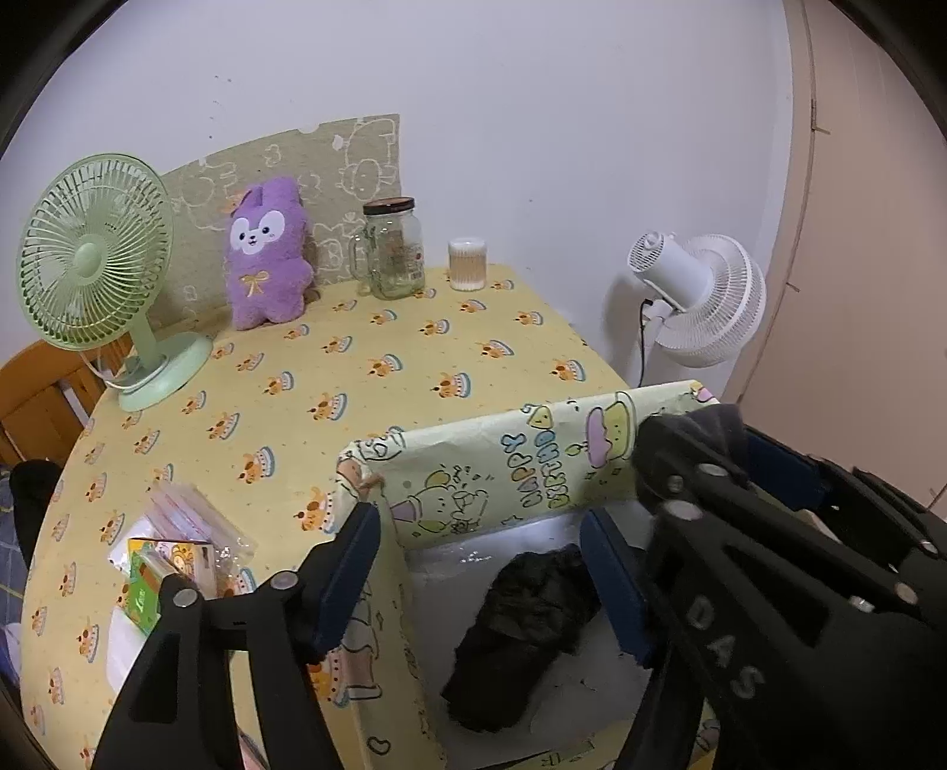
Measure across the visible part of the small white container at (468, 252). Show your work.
Actual span: about 5.4 cm
Edges: (449, 264), (486, 264)
Apparent span = 486 - 449 = 37 px
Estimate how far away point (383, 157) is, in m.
0.454
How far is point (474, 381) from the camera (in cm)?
34.8
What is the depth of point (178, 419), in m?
0.308
